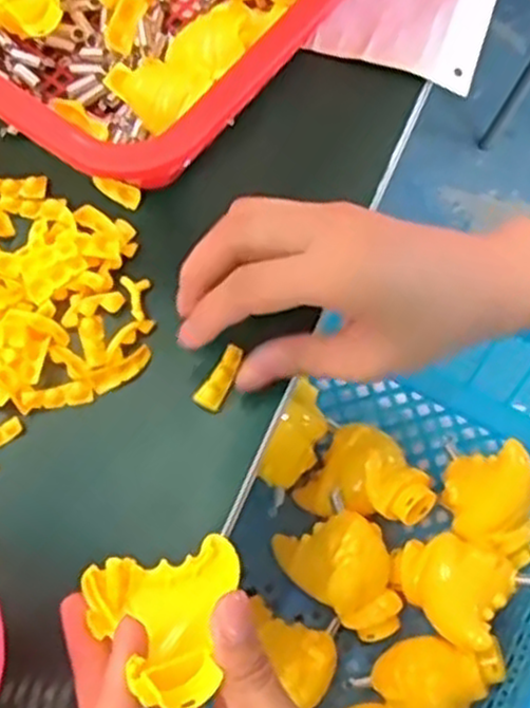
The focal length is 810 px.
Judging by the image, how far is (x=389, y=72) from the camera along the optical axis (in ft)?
1.377

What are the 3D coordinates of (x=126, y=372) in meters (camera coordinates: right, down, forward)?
(-0.061, 0.009, 0.360)

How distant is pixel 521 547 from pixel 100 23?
351mm

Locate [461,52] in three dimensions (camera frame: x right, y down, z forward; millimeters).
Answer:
(103, -156, 426)

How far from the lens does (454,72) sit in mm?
420

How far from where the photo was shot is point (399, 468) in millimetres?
427

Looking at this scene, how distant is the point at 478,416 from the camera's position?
0.490 meters

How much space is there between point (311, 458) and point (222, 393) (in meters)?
0.122

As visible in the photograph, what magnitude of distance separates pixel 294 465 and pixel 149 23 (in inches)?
9.49

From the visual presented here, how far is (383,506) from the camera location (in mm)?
430

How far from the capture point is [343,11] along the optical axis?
1.421 feet

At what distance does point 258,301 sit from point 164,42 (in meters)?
0.178

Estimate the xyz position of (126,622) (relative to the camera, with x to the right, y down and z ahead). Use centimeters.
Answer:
(-4.5, 8.9, 26.4)

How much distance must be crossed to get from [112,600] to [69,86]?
260 millimetres

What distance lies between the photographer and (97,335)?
0.370 m

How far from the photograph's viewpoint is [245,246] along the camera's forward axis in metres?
0.319

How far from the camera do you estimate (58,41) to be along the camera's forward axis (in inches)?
16.67
